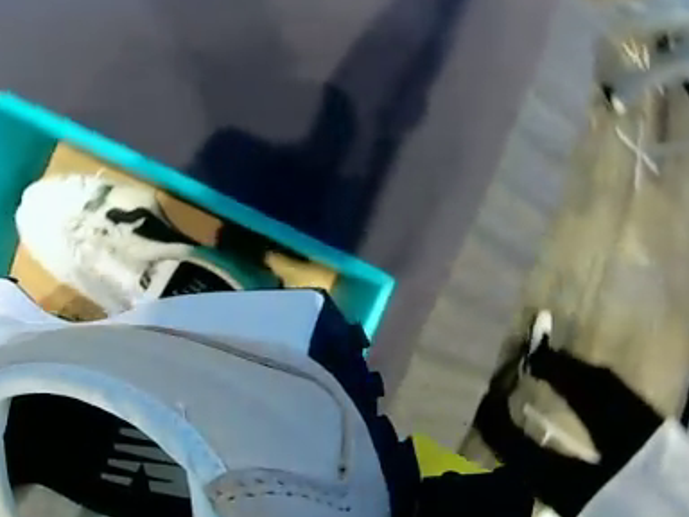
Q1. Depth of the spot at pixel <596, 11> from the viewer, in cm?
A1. around 49.5 cm

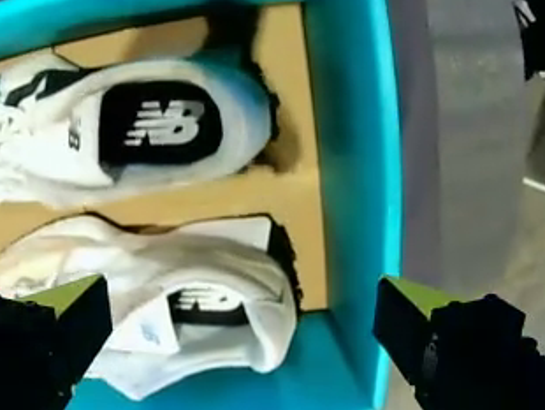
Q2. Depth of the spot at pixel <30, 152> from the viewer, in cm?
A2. around 18.8 cm

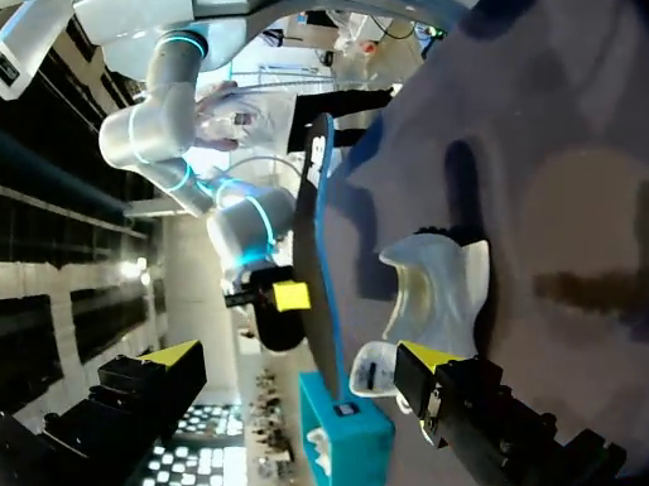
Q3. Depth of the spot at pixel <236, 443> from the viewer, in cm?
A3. around 495.2 cm

